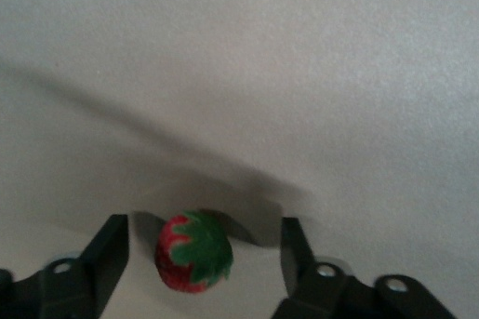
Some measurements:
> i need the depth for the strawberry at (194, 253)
13.6 cm.
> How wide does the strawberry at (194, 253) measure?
3.0 cm.
